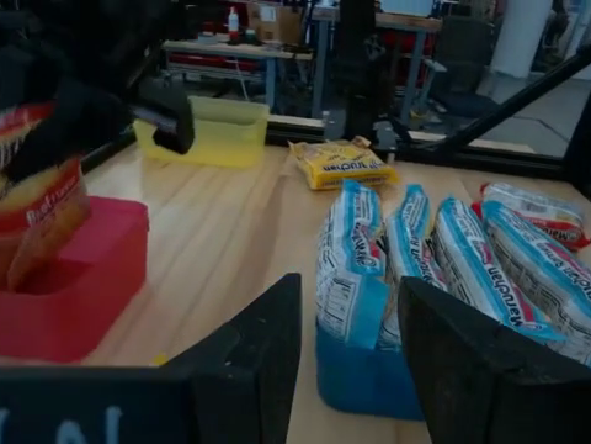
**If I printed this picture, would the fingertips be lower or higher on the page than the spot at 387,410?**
The fingertips are higher in the picture.

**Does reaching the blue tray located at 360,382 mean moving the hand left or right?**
Looks like right.

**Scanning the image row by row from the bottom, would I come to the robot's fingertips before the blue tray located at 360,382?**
No.

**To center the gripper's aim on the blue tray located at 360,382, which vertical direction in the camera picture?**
Down in the wrist-cam view.

